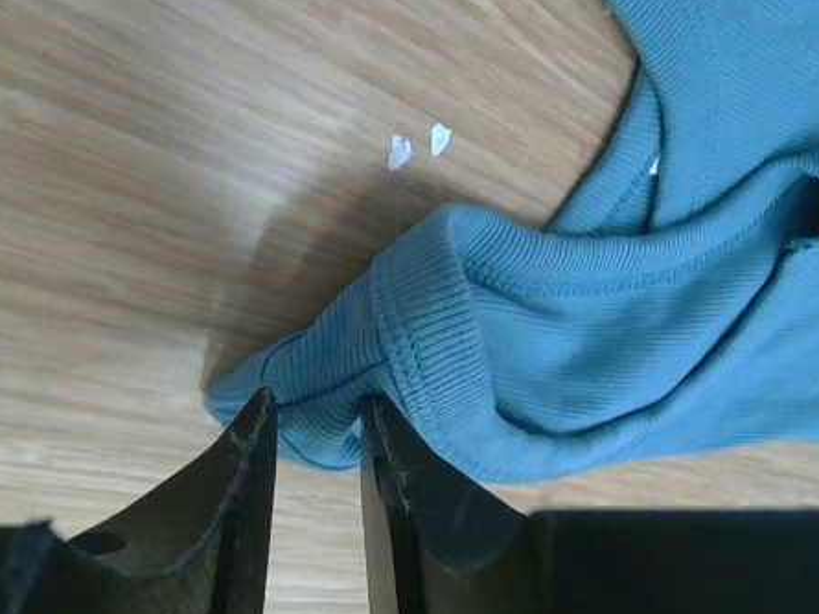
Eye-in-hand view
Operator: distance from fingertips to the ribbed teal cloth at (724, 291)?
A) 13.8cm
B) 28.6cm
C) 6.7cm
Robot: A
